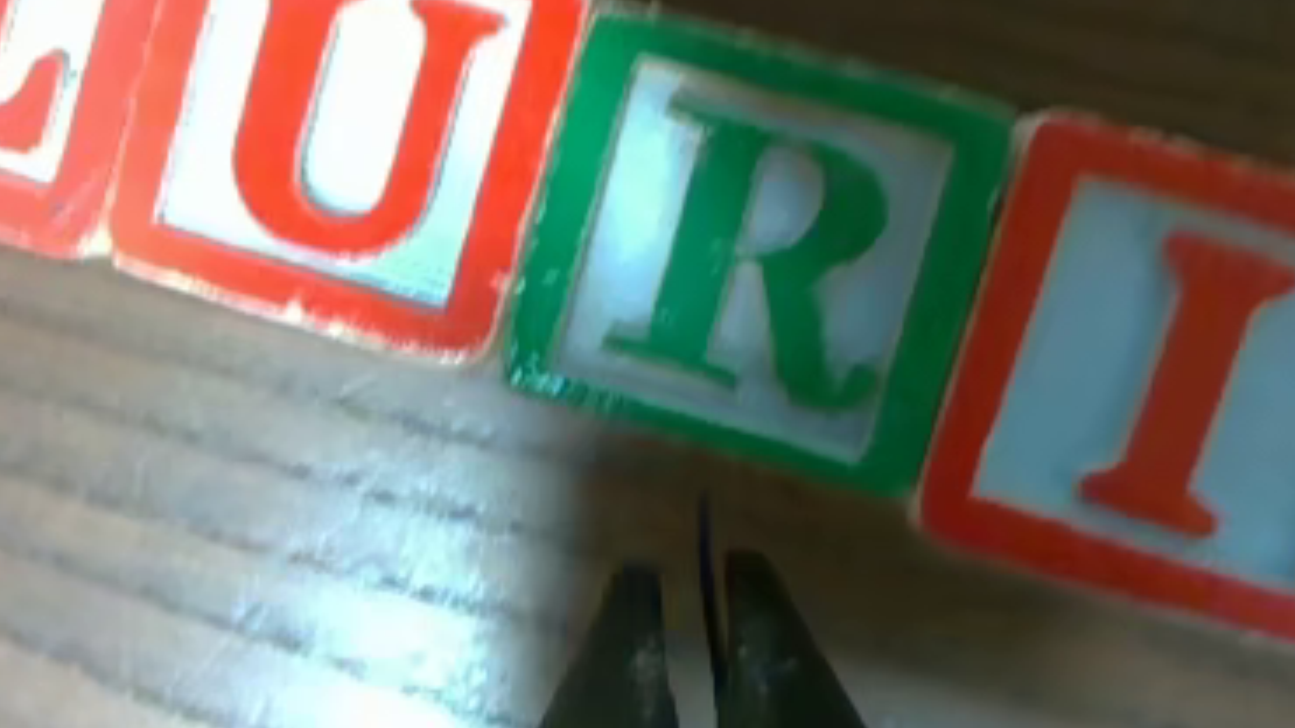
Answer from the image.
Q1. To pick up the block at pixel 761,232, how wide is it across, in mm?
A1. 30 millimetres

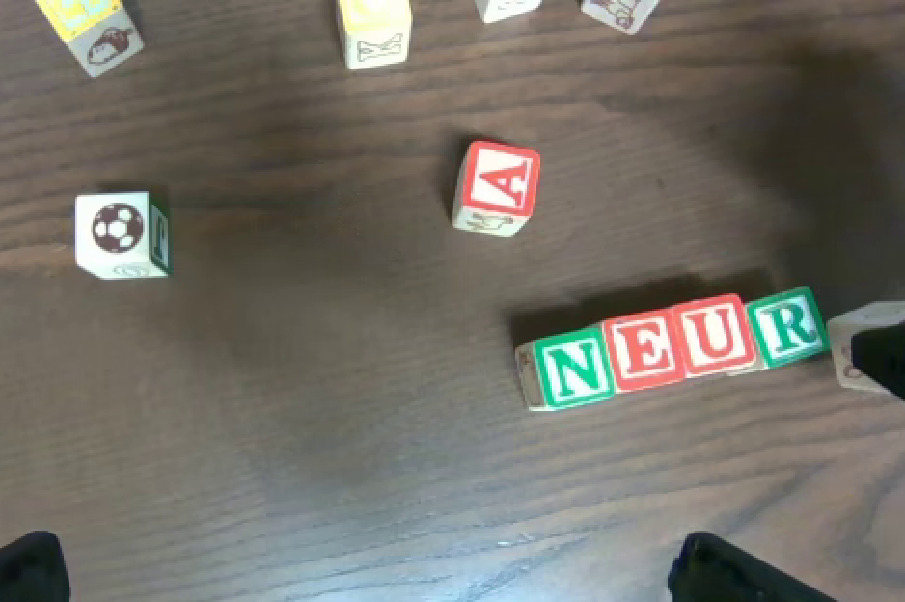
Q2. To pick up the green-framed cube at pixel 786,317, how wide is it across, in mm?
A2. 29 millimetres

